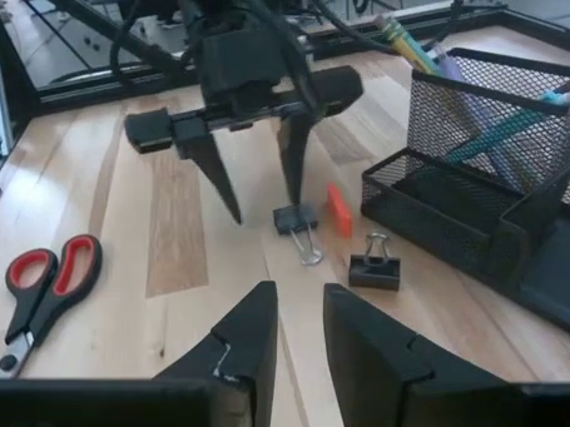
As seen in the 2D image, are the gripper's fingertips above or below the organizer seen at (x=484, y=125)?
below
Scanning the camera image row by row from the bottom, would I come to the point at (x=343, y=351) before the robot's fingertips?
yes
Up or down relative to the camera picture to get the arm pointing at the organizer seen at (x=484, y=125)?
up
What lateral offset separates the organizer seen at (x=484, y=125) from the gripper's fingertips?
right: 5.3 in
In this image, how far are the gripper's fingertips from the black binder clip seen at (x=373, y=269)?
6.6 in
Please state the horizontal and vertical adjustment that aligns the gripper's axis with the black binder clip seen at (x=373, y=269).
right: 2.5 in / down: 2.5 in
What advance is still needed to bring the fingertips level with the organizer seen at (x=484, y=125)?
6.9 in
